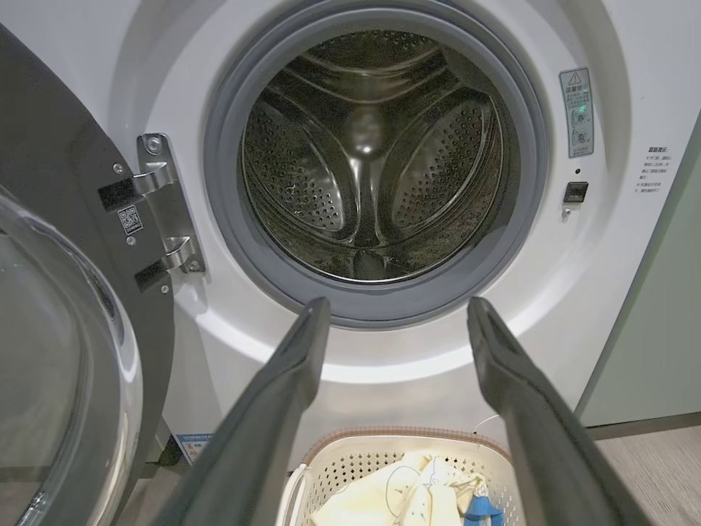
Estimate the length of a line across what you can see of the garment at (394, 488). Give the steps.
True span ≈ 19.3 cm
Edge pixels: (342, 488), (486, 488)
Span in pixels = 486 − 342 = 144 px
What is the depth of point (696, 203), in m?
0.361
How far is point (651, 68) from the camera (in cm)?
28.7
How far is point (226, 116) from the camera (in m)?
0.295
